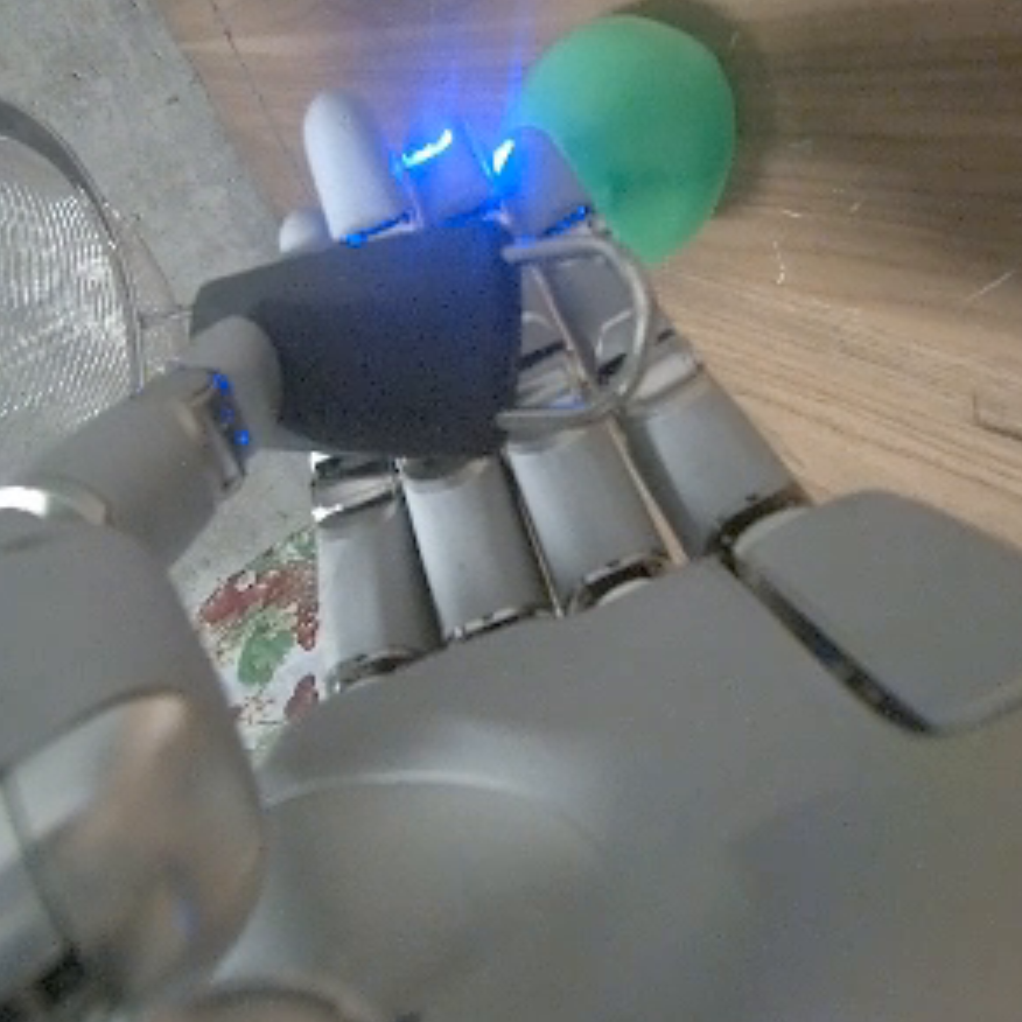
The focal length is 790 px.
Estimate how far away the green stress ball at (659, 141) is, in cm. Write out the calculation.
Physical size ≈ 6.1 cm
Edge pixels: (570, 35), (714, 206)
Apparent size = √((714 − 570)² + (206 − 35)²) = 224 px
Distance from the camera = focal length × physical size / apparent size = 790 × 6.1 / 224 = 21.5 cm
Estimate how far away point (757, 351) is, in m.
0.300
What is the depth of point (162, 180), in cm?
91.0
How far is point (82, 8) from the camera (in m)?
0.828
